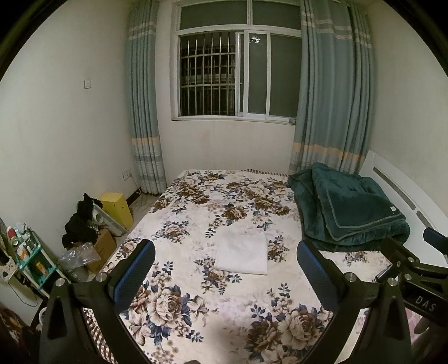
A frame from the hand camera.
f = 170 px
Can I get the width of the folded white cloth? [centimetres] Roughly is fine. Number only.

26

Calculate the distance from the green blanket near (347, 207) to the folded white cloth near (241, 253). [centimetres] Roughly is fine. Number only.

61

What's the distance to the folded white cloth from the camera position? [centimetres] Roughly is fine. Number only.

82

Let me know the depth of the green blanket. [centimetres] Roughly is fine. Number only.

73

